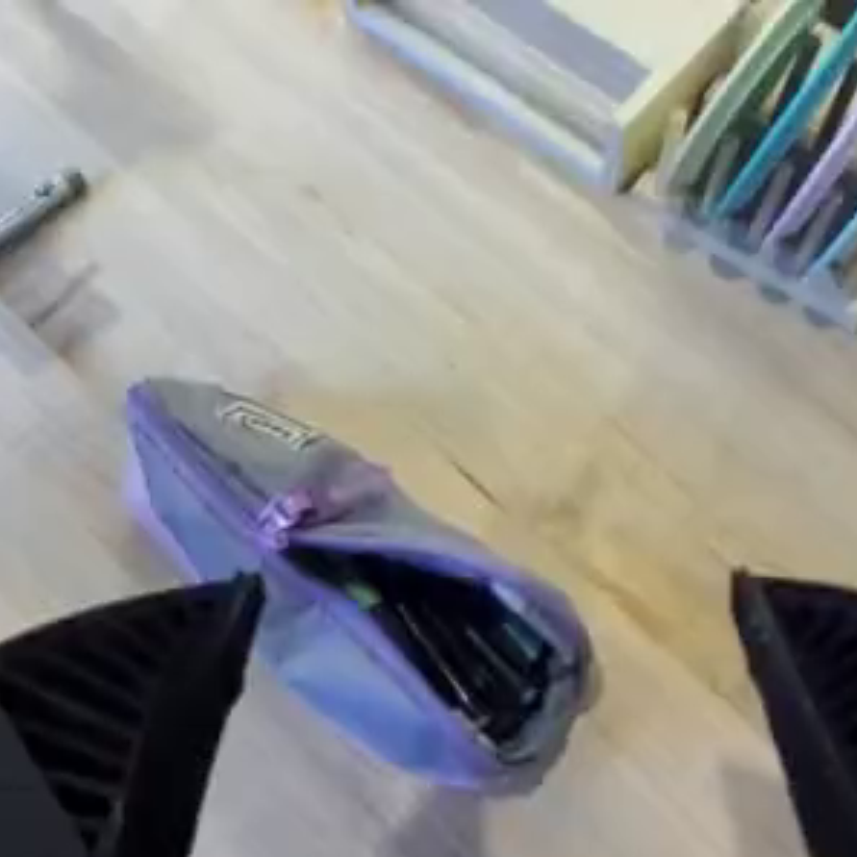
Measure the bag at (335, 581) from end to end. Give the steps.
Actual size ≈ 21.0 cm
Edge pixels: (134, 442), (563, 739)
Apparent size = √((563 − 134)² + (739 − 442)²) = 522 px
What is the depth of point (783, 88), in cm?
43.3
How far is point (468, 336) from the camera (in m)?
0.505
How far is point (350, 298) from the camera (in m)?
0.513
